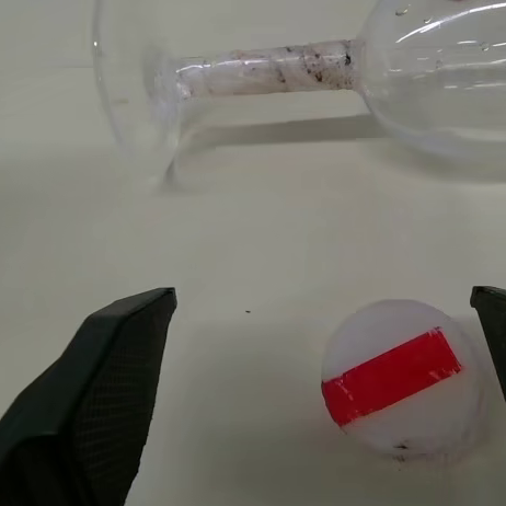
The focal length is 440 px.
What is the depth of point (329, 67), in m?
0.142
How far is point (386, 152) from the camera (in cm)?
16.6
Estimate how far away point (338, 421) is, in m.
0.098
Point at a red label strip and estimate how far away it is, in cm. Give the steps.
Position in the image: (423, 361)
Edge pixels: (327, 407), (450, 349)
Size in pixels = sqrt((450 - 327)**2 + (407 - 349)**2) = 136 px
Physical size ~ 3.2 cm
Depth = focal length * physical size / size in pixels = 440 * 3.2 / 136 = 10.4 cm
